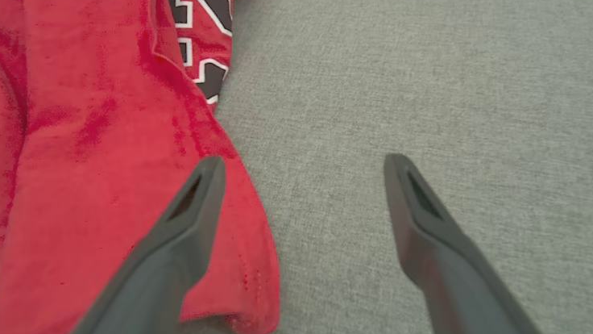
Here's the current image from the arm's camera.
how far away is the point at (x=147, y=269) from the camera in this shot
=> 74 mm
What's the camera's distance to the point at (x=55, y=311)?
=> 128 mm
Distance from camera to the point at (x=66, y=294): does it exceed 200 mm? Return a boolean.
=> false
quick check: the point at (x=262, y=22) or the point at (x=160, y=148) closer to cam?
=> the point at (x=160, y=148)
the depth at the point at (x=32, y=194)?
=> 155 mm
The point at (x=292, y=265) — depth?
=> 158 mm
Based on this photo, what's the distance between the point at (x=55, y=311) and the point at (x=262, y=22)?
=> 204 mm
